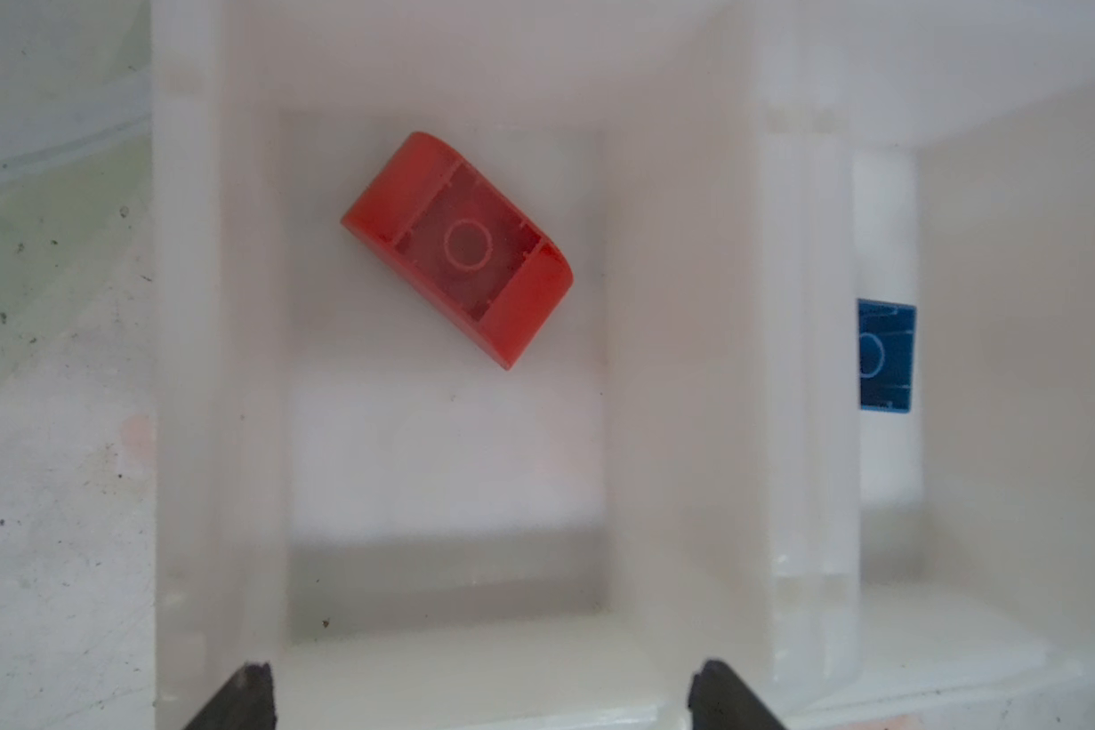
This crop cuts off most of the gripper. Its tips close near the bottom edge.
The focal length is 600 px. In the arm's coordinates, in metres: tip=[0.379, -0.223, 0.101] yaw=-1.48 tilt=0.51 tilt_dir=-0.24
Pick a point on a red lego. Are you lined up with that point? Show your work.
Red lego: at (458, 249)
Going straight down, the gripper lands at: (437, 546)
Gap right in the image ≈ 0.004 m
Gap up in the image ≈ 0.080 m
Image right, in the arm's axes = (cos(yaw), sin(yaw)) = (cos(-1.48), sin(-1.48)) = (0.091, -0.996)
Image up, in the arm's axes = (-sin(yaw), cos(yaw)) = (0.996, 0.091)
Move = gap right × image right + gap up × image up = 0.004 × (0.091, -0.996) + 0.080 × (0.996, 0.091) = (0.080, 0.003) m
New position = tip + move = (0.379, -0.223) + (0.080, 0.003) = (0.459, -0.220) m
Distance to move = √(0.080² + 0.003²) = 0.080 m
Lined up (within 0.02 m)? 0.080 ≥ 0.02, so no
